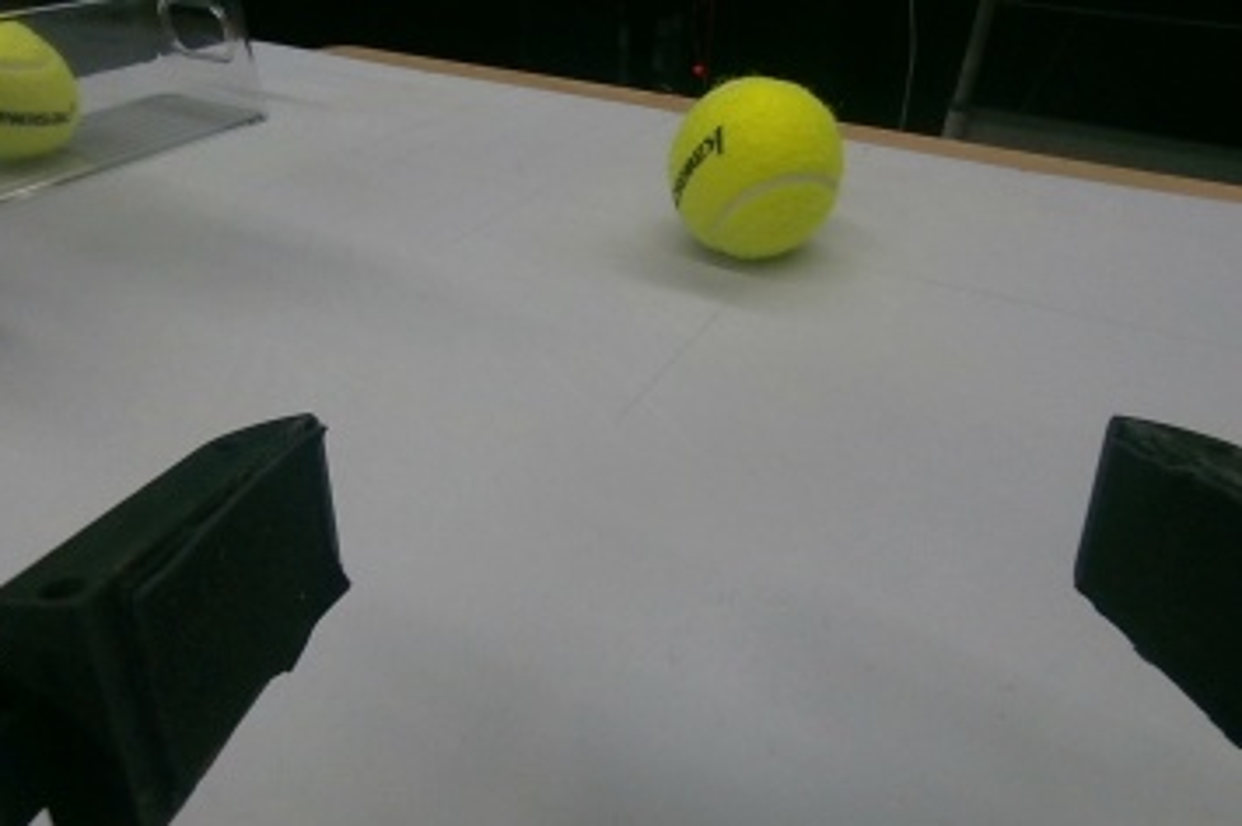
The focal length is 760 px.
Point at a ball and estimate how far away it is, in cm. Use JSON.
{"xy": [757, 166], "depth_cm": 25.8}
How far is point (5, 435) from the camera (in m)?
0.210
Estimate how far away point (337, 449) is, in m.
0.208
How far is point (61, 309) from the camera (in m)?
0.266
